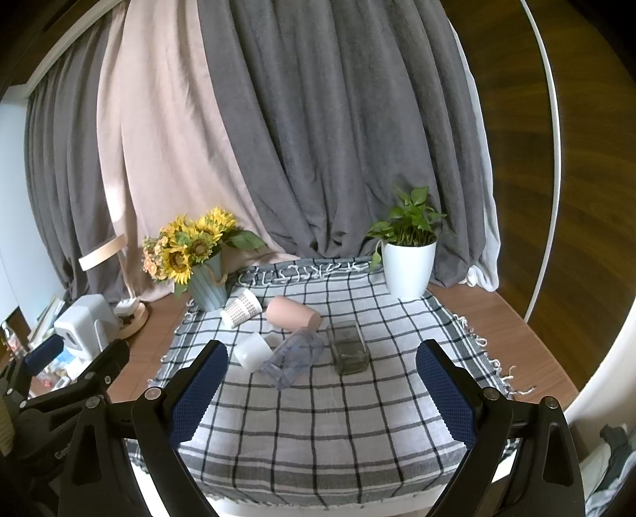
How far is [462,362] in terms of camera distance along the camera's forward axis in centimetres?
39.4

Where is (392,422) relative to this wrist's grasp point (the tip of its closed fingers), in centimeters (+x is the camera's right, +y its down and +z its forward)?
(11.1, 19.9, 19.5)

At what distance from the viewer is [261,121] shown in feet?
1.702

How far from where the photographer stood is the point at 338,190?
0.613 metres

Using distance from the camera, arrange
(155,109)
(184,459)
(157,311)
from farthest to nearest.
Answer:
(157,311)
(155,109)
(184,459)

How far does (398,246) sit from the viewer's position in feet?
1.751

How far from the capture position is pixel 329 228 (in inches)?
28.70

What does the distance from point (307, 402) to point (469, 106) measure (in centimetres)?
75.4

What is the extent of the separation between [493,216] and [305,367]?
1.970ft

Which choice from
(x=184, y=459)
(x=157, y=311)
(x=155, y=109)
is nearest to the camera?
(x=184, y=459)

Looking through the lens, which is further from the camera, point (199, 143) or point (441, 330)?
point (199, 143)

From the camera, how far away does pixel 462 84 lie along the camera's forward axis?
1.278 feet

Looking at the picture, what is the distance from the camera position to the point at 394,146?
547 millimetres

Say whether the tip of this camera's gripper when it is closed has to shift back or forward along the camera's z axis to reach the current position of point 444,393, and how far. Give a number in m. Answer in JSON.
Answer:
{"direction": "back", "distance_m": 0.051}

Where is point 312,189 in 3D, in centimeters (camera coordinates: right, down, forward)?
(-2.3, -23.1, 64.6)

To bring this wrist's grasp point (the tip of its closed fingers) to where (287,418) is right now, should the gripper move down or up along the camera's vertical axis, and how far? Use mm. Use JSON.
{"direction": "down", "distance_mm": 206}

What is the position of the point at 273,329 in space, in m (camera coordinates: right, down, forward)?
(-0.114, 0.134, 0.569)

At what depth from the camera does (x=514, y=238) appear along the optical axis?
0.470 metres

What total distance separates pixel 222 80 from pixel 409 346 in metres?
0.835

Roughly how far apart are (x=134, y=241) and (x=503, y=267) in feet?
3.944

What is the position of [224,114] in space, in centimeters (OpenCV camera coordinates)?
(-28.2, -46.4, 56.5)

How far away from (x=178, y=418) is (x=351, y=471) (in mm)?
316

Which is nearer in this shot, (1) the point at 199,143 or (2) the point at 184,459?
(2) the point at 184,459

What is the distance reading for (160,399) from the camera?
6.3cm

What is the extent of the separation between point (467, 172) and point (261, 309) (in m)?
0.625

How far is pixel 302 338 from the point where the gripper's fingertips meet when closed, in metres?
0.322

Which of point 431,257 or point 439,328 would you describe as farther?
point 431,257
